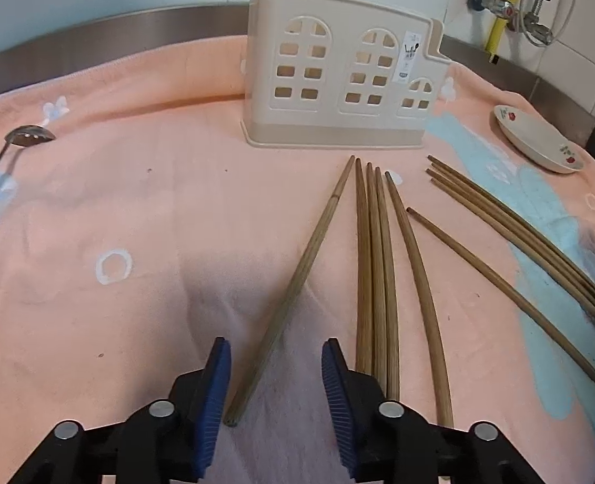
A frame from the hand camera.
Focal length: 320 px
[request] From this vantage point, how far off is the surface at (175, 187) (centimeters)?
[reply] I'd say 22.7 cm.
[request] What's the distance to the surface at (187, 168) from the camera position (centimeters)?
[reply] Approximately 24.4 cm.
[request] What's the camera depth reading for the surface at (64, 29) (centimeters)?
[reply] The surface at (64, 29) sits about 23.0 cm away.
